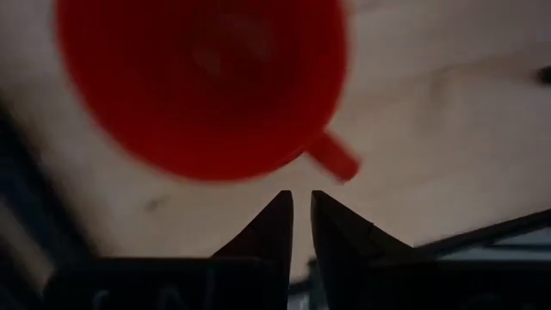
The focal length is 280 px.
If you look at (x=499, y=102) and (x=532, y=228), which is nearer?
(x=499, y=102)

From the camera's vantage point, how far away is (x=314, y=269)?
237mm

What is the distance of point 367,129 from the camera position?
0.653 feet

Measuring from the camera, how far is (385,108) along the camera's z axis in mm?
195

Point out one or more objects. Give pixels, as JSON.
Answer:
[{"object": "red mug", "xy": [207, 82]}]

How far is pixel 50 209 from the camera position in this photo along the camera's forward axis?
0.18 meters

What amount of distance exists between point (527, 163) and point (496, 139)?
0.135ft

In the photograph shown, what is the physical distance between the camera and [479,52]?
7.40 inches

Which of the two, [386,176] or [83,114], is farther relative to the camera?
[386,176]

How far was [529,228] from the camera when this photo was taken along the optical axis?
24.7 centimetres

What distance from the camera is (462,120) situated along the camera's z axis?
0.674ft

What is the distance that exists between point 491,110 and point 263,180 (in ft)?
0.58

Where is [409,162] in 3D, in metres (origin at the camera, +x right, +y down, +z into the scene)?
(0.101, 0.004, 0.213)

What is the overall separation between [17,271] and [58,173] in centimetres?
7.4

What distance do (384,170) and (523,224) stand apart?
15.2 cm

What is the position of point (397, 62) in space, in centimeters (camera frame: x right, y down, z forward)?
(8.0, -6.3, 18.4)

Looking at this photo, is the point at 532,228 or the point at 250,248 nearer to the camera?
the point at 250,248

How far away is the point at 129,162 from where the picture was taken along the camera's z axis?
0.614ft
